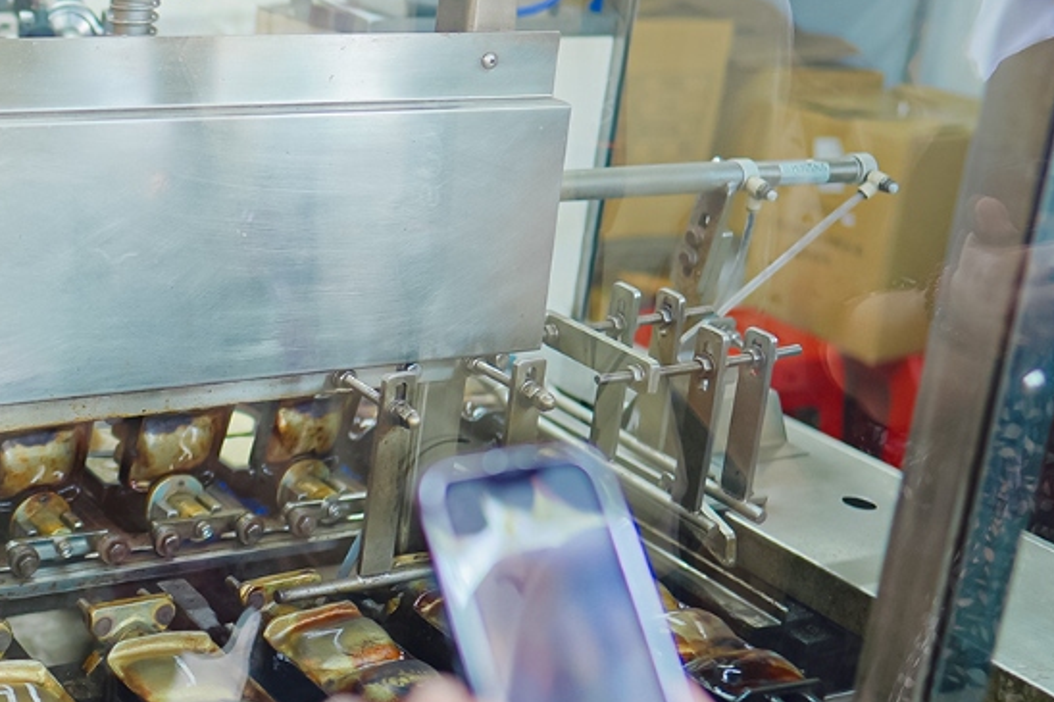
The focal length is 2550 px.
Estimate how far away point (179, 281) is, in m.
1.629
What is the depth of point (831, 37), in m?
2.572
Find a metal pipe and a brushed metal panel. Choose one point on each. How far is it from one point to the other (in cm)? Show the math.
Metal pipe: at (710, 177), depth ≈ 212.6 cm
Brushed metal panel: at (29, 220), depth ≈ 154.0 cm
Difference in the image plane ≈ 52.9 cm
Depth difference = 212.6 - 154.0 = 58.6 cm
Total distance = √(difference in the image plane² + depth difference²) = √(52.9² + 58.6²) = 78.9 cm
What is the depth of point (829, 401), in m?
2.110
